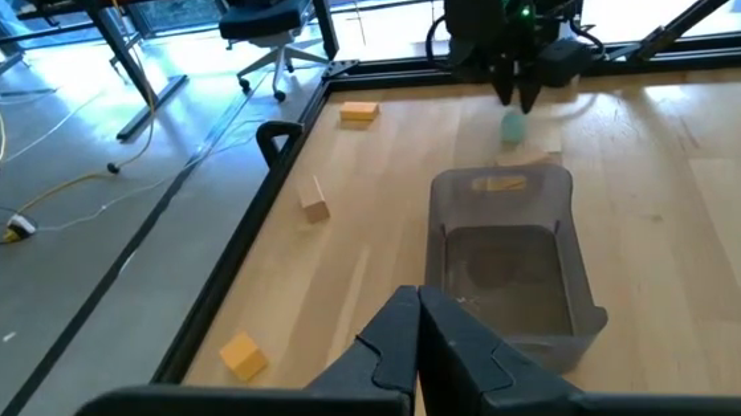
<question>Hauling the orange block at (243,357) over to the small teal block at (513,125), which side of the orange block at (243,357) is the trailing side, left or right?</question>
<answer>left</answer>
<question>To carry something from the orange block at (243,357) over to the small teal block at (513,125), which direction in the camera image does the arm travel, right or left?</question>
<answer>right</answer>
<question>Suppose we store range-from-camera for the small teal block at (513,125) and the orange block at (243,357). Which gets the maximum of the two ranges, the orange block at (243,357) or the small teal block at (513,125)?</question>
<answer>the small teal block</answer>
